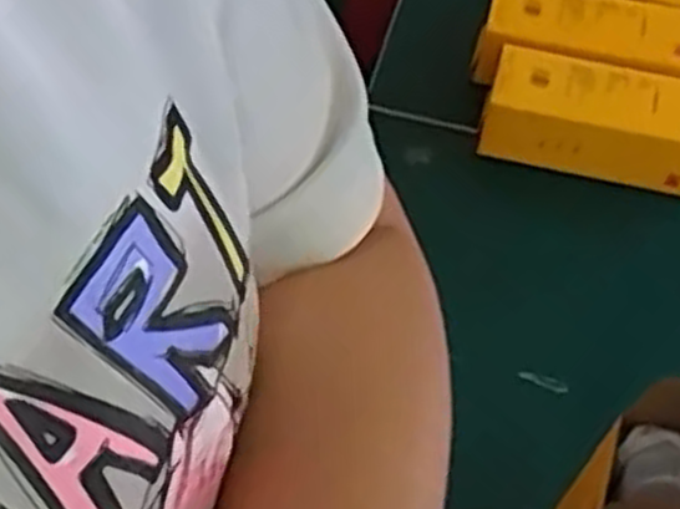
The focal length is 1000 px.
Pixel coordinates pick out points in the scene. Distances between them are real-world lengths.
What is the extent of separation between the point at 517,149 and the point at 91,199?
61.3cm

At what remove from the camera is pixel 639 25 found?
32.71 inches

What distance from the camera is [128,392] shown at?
21.9 centimetres

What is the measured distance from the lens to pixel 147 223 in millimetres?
225

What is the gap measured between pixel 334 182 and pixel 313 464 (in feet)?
0.334

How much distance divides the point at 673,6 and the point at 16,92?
0.737 metres

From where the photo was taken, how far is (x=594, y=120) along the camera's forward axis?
77.7cm

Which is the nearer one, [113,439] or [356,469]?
[113,439]

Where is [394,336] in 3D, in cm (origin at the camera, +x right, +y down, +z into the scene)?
(1.7, 2.7, 32.6)

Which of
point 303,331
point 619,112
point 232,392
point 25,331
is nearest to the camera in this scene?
point 25,331

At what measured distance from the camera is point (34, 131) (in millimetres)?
209

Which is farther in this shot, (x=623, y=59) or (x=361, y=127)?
(x=623, y=59)

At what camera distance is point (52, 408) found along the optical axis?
211mm

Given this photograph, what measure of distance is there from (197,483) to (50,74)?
0.357 ft

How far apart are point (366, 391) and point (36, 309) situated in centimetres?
12.4

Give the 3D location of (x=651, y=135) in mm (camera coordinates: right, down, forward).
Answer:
(232, -87, 770)

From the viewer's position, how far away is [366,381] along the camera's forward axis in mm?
309

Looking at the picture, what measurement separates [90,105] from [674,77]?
665mm

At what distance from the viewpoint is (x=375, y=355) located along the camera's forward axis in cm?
31.7

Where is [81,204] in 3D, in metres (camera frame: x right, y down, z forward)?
(-0.055, -0.010, 0.212)

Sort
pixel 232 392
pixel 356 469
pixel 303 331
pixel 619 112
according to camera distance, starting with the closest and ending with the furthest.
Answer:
pixel 232 392
pixel 356 469
pixel 303 331
pixel 619 112

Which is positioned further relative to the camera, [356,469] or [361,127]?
[361,127]

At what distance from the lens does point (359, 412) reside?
0.982 ft
